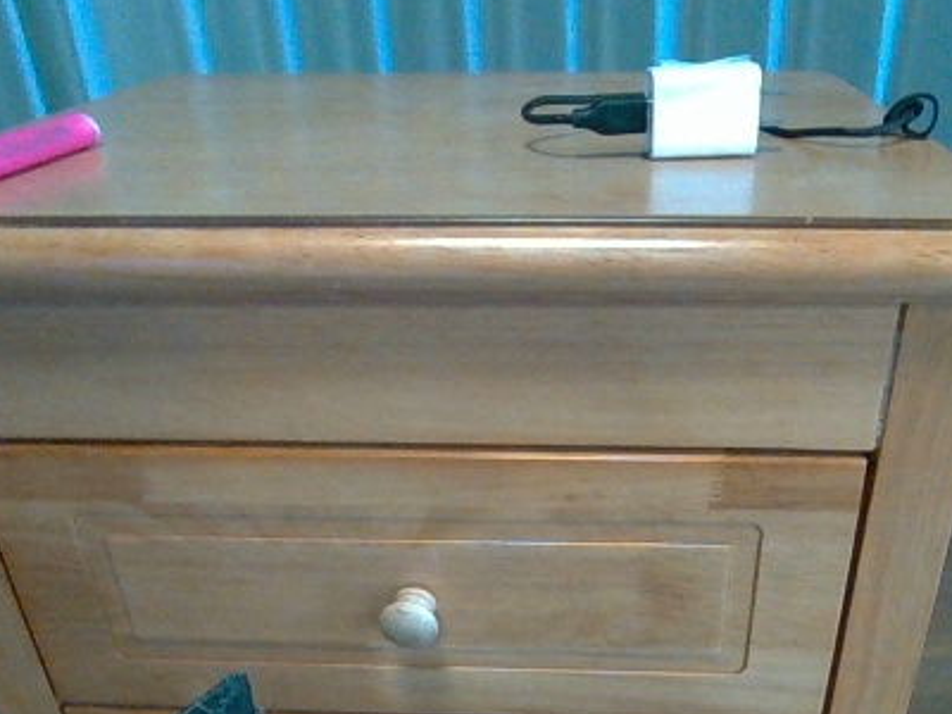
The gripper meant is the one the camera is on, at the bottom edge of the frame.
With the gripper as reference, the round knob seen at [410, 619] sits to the left.
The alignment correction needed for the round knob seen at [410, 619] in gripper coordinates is 0.068 meters left and 0.180 meters down.
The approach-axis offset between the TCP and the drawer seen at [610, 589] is 0.258 meters.
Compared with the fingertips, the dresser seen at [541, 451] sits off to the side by 0.013 meters left.
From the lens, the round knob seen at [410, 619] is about 0.401 meters away.
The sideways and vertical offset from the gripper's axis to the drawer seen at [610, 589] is 0.017 meters right and 0.174 meters down.
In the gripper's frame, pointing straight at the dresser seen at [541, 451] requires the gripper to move down.
